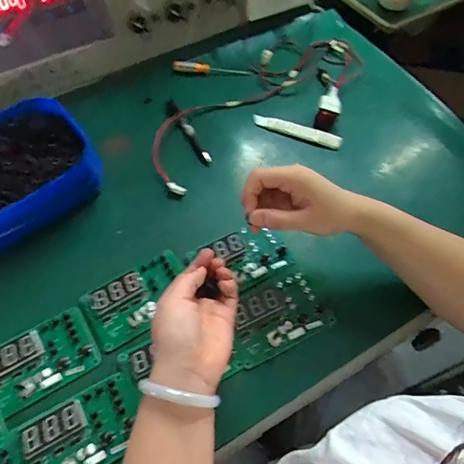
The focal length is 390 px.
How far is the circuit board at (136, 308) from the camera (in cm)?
46.7
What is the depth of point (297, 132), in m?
0.593
